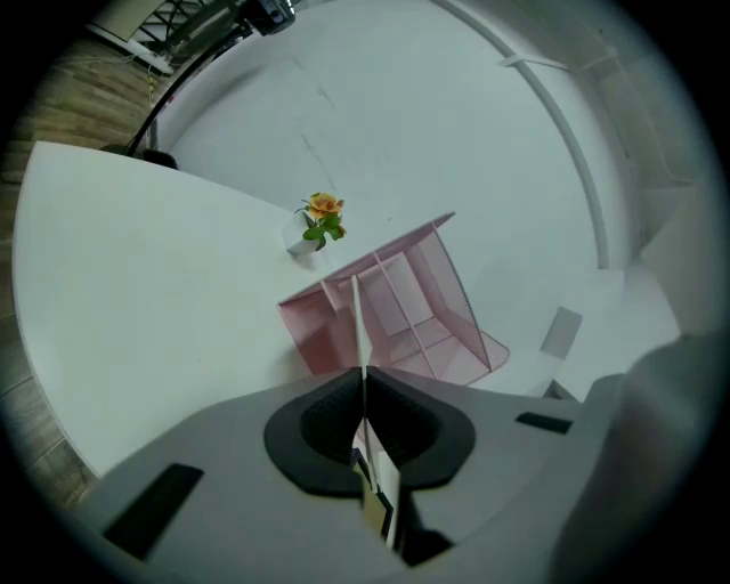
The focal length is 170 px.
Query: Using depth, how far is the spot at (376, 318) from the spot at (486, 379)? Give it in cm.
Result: 63.4 cm
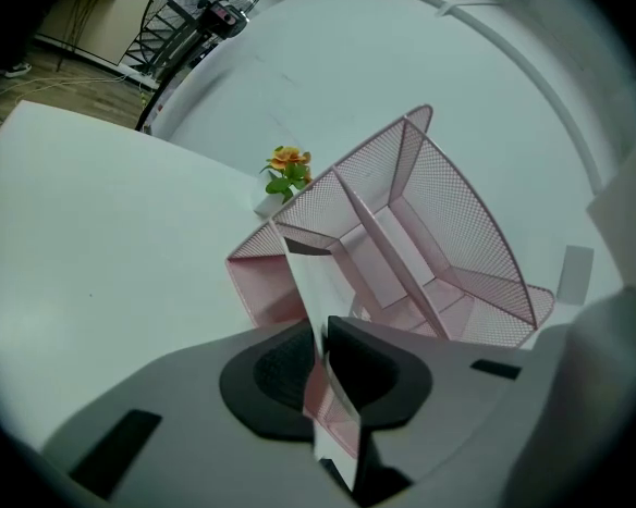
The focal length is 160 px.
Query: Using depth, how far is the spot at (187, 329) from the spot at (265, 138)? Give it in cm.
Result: 64.0 cm
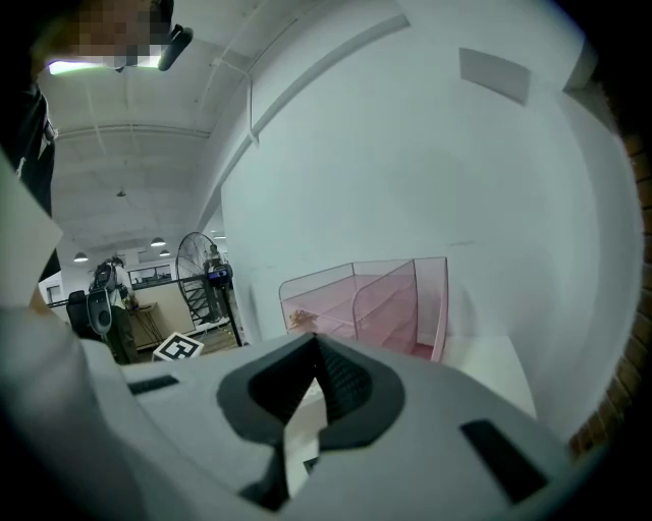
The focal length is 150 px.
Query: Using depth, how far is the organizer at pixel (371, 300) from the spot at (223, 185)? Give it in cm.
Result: 210.1 cm
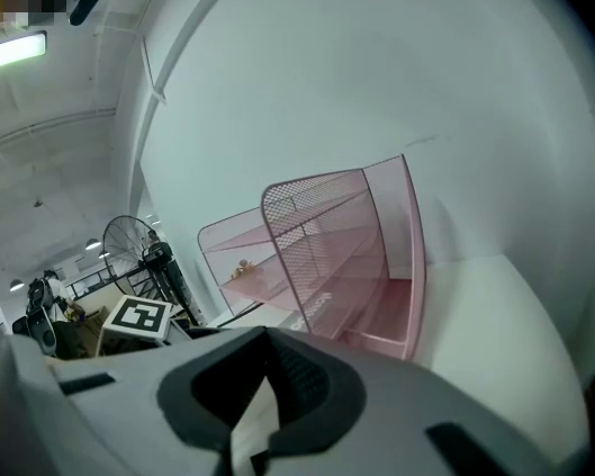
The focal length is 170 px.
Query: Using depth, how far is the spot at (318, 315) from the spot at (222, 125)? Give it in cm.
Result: 77.2 cm
